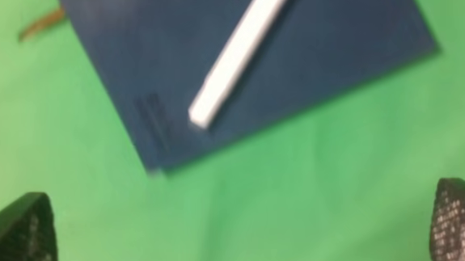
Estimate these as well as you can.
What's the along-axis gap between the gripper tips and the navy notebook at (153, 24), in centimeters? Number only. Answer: 23.5
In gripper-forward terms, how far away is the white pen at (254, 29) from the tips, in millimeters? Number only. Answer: 211
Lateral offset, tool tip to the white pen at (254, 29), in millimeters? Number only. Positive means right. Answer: 16
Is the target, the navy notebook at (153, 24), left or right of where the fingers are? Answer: left
